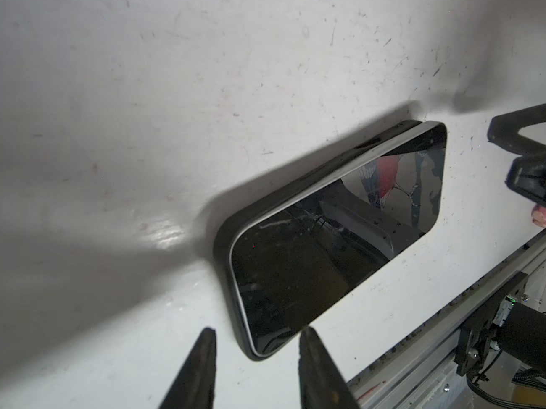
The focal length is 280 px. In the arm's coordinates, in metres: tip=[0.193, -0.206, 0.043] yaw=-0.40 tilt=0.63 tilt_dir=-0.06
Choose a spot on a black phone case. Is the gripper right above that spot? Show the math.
Black phone case: at (222, 247)
Spot straight below the gripper: (208, 288)
Gap right in the image ≈ 0.002 m
Gap up in the image ≈ 0.021 m
Image right, in the arm's axes = (cos(yaw), sin(yaw)) = (cos(-0.40), sin(-0.40)) = (0.921, -0.389)
Image up, in the arm's axes = (-sin(yaw), cos(yaw)) = (0.389, 0.921)
Move = gap right · image right + gap up · image up = 0.002 · (0.921, -0.389) + 0.021 · (0.389, 0.921) = (0.010, 0.019) m
New position = tip + move = (0.193, -0.206) + (0.010, 0.019) = (0.203, -0.187) m
Length of the move = √(0.010² + 0.019²) = 0.021 m
Lined up (within 0.02 m)? 0.021 ≥ 0.02, so no
